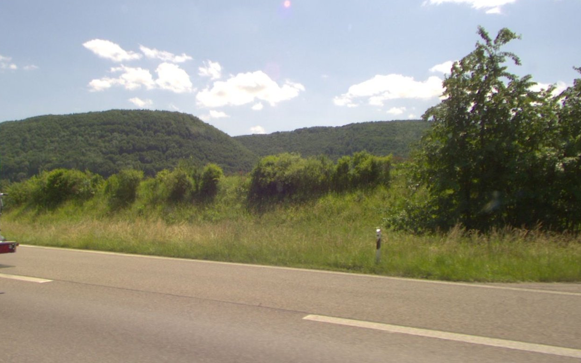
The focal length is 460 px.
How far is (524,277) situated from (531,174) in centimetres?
836

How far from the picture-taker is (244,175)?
3748cm

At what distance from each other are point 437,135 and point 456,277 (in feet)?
35.7

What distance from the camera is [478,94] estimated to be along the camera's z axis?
64.3ft

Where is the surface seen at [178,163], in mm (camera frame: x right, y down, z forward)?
(-8914, -1390, 35910)

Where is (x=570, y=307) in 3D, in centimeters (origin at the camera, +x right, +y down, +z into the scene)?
(454, 199, 801)

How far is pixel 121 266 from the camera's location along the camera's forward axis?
38.4 ft

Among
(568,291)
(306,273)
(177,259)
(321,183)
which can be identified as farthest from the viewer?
(321,183)

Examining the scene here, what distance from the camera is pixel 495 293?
9.17 meters

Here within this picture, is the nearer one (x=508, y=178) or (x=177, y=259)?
(x=177, y=259)

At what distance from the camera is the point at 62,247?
57.6 ft

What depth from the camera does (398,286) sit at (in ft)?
31.9

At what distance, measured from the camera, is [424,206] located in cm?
2290

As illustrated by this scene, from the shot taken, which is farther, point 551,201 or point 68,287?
point 551,201

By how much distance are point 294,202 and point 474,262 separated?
19.2 meters

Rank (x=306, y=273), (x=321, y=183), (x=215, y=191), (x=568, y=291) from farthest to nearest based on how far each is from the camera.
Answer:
1. (x=215, y=191)
2. (x=321, y=183)
3. (x=306, y=273)
4. (x=568, y=291)

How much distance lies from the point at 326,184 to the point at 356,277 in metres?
20.9

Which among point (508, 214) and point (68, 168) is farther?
point (68, 168)

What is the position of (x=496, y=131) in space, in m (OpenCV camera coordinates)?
(7.94, -1.84, 19.03)

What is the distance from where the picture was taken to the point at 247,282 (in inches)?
376

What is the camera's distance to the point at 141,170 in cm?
4043

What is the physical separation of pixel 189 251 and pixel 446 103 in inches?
453

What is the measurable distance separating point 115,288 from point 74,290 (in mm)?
719
